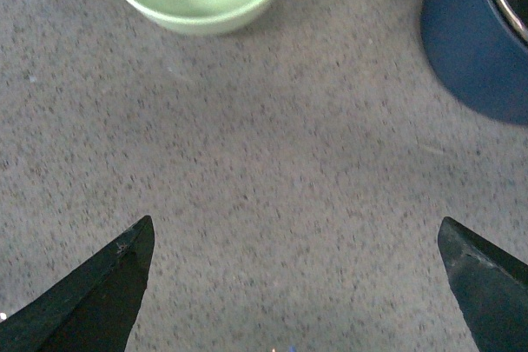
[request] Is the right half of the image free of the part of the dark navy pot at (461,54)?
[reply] No.
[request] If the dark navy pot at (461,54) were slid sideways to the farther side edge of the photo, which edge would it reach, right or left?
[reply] Left.
